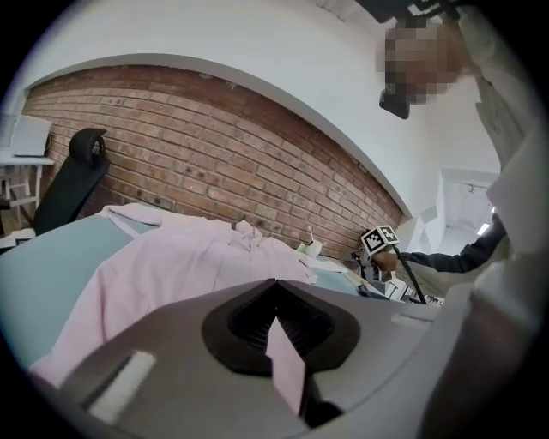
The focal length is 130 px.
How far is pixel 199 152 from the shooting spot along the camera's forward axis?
493mm

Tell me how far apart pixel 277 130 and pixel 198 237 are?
58.9cm

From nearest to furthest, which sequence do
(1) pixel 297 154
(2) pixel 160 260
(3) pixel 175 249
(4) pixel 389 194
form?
(2) pixel 160 260, (3) pixel 175 249, (1) pixel 297 154, (4) pixel 389 194

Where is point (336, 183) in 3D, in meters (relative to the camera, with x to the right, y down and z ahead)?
(0.387, -0.213, 0.743)

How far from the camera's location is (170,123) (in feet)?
1.36

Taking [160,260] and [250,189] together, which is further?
[250,189]

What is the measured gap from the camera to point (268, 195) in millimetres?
635

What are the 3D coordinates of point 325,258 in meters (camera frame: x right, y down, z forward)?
(0.334, 0.268, 0.787)

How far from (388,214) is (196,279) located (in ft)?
4.92

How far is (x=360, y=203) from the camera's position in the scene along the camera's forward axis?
2.787 feet

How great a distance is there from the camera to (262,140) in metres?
0.56

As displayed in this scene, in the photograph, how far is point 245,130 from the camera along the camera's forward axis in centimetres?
53.0

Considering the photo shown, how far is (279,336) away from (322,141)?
0.84m

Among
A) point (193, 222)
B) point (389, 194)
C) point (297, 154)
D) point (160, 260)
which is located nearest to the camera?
point (160, 260)

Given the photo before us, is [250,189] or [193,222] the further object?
[250,189]

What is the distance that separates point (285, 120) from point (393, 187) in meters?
0.90

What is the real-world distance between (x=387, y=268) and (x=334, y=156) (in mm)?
668

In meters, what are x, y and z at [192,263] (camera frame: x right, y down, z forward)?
(-0.189, 0.108, 0.263)

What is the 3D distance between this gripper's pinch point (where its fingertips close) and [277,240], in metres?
0.55

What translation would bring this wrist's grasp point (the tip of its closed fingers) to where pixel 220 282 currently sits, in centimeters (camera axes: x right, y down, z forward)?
(-12.3, 8.8, 14.1)

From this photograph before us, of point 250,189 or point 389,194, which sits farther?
point 389,194

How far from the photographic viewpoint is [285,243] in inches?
26.66

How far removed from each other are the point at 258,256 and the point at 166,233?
295 millimetres

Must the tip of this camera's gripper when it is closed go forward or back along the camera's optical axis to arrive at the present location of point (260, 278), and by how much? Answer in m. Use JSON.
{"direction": "forward", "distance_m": 0.206}

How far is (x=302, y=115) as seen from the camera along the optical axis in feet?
1.74

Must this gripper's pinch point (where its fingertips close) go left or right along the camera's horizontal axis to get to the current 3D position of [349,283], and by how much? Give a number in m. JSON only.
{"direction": "right", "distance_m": 0.342}

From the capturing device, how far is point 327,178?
71.5 cm
